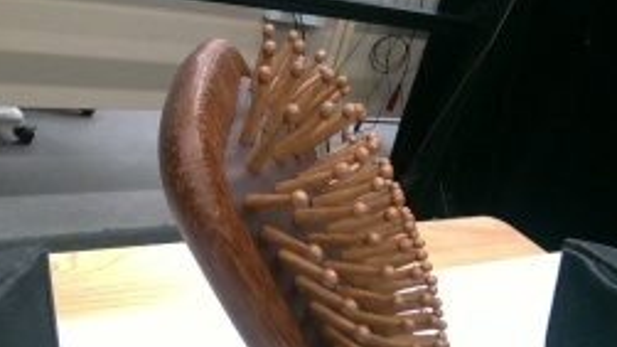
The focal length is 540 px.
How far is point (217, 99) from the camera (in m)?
0.094
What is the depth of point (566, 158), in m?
1.361
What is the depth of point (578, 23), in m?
1.282
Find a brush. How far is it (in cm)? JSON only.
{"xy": [293, 217], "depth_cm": 9.1}
